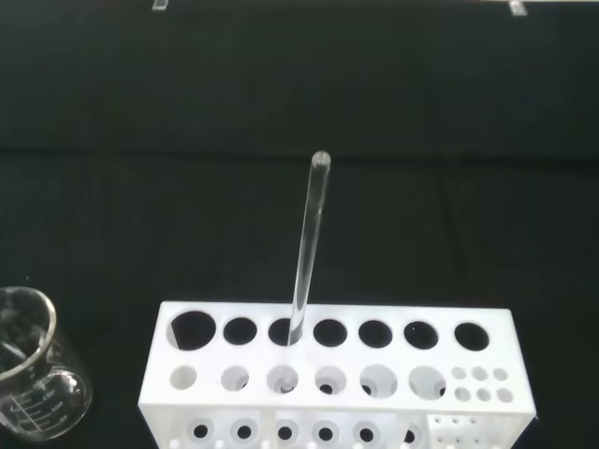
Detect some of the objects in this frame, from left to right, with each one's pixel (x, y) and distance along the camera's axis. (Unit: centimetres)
glass beaker: [45, 391], 36.4 cm
white test tube rack: [218, 375], 33.9 cm
glass stirring rod: [321, 161], 22.9 cm

